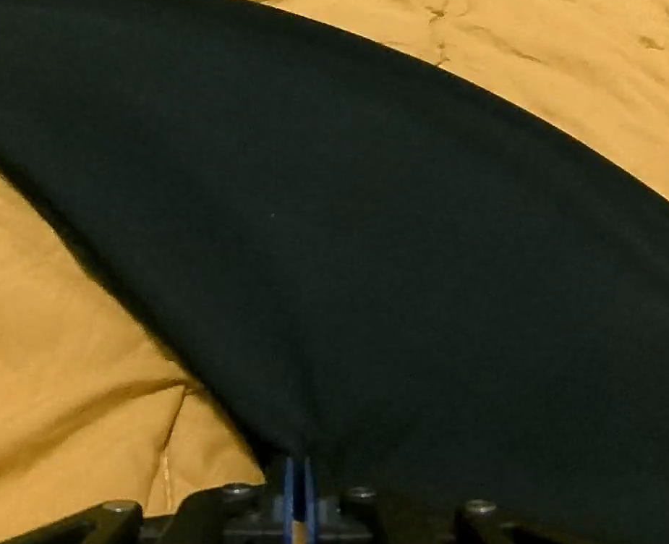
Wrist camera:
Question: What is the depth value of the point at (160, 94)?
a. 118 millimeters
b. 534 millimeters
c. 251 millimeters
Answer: c

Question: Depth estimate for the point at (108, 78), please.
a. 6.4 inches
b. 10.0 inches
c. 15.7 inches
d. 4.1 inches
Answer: b

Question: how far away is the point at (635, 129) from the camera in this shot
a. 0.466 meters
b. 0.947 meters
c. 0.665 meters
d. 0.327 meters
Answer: d

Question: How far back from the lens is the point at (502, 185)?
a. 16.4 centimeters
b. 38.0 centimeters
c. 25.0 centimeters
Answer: c

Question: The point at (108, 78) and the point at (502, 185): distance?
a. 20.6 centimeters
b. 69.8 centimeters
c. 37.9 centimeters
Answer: a

